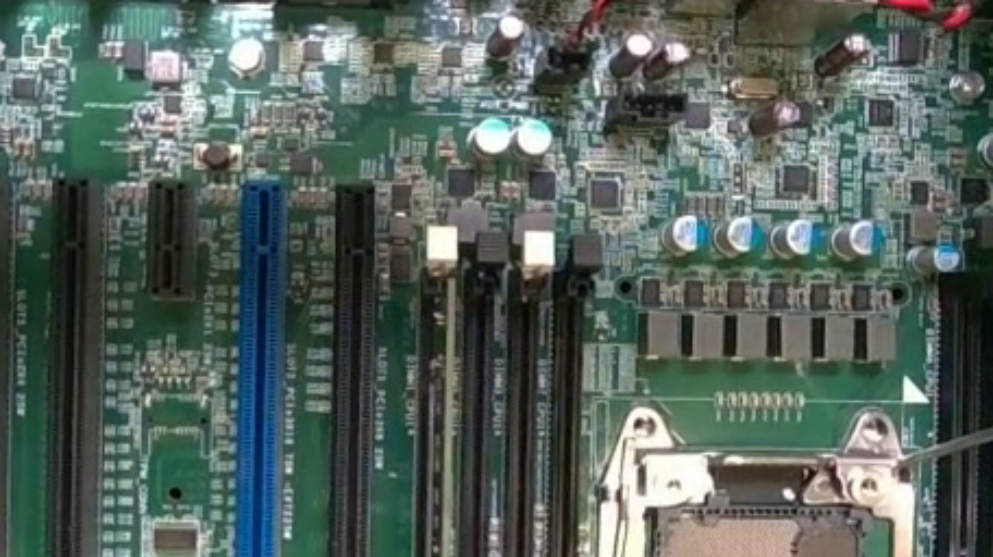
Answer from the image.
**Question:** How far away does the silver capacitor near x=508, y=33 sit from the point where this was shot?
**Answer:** Roughly 18.9cm.

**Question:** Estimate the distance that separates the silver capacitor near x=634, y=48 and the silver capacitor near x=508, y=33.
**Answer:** That's roughly 2.8cm.

